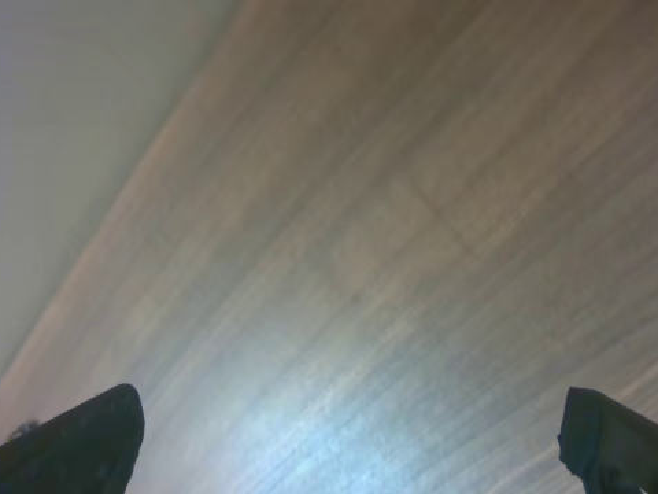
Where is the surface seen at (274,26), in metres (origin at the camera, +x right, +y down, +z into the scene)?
(-0.056, -0.229, 0.465)

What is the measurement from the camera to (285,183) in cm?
43.0

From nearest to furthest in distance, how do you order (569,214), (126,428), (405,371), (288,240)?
(126,428)
(569,214)
(405,371)
(288,240)

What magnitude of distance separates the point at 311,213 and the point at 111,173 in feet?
1.02

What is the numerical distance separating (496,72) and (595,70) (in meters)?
0.07

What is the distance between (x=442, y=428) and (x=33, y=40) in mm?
497

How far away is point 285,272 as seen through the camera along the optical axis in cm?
41.8

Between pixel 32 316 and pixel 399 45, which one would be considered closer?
pixel 399 45

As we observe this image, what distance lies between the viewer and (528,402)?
0.954ft

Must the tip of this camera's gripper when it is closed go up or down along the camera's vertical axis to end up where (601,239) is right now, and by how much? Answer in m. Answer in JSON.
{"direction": "up", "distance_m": 0.039}

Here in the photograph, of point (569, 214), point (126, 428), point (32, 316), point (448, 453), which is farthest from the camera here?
point (32, 316)

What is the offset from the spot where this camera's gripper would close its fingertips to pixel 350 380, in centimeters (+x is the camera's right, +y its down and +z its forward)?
(1.2, 7.6, 27.3)

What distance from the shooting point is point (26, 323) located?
0.66 meters

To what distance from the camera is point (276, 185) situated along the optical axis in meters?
0.44

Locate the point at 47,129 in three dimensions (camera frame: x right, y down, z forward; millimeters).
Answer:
(-301, -126, 495)

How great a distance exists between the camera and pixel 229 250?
462mm

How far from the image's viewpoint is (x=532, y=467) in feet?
0.94

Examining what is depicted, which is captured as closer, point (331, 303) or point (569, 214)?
point (569, 214)

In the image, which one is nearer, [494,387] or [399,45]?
[494,387]

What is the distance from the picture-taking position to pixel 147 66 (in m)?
0.51

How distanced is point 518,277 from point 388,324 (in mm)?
107

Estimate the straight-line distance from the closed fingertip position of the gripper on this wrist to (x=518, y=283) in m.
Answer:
0.24

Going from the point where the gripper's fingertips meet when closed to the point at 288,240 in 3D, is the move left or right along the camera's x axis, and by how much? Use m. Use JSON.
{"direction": "left", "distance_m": 0.043}

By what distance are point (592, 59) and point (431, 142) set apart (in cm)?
12.5

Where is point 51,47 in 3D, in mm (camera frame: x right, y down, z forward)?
(-266, -192, 443)

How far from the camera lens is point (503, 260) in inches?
12.23

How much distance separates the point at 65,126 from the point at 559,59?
1.619 ft
